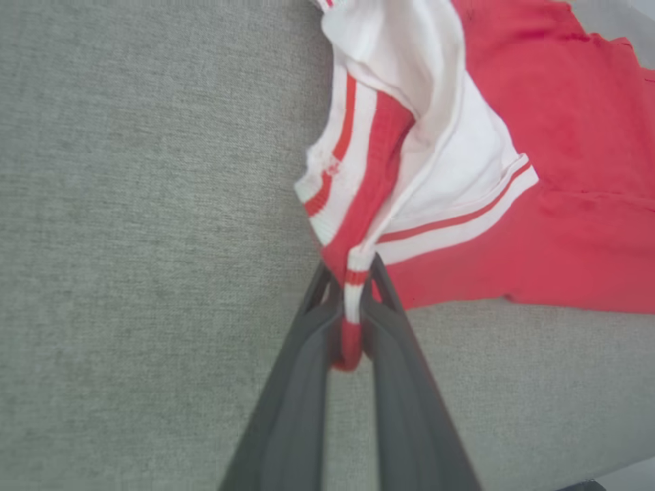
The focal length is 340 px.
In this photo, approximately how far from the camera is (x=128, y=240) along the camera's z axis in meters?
0.15

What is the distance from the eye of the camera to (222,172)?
0.16m

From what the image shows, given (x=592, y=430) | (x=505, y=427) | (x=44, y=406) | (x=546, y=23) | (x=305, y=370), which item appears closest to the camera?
(x=305, y=370)

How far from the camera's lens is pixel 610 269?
0.21m

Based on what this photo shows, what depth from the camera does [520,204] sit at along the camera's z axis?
186 millimetres

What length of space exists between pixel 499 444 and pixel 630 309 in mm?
142

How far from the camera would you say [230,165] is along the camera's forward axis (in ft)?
0.53

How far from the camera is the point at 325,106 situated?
0.18 meters

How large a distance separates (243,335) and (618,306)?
0.25 m

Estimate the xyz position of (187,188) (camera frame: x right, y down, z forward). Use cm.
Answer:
(-6.1, -2.5, 15.4)

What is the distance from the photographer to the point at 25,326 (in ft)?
0.44

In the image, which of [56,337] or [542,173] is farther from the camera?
[542,173]

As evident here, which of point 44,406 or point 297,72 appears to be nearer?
point 44,406

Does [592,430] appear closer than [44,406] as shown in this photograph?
No

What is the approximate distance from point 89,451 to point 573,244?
271 mm

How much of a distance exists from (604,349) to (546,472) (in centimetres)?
9.2

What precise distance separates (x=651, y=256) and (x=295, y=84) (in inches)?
11.13

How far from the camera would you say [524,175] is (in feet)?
0.60

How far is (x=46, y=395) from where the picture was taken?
0.13 m

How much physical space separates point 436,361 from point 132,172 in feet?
0.56

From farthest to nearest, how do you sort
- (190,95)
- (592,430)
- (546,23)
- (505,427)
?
(546,23) > (592,430) > (505,427) > (190,95)

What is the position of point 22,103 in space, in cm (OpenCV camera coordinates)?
(-12.6, -5.9, 14.6)

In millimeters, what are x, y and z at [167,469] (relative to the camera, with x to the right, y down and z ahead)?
(-63, 88, 139)
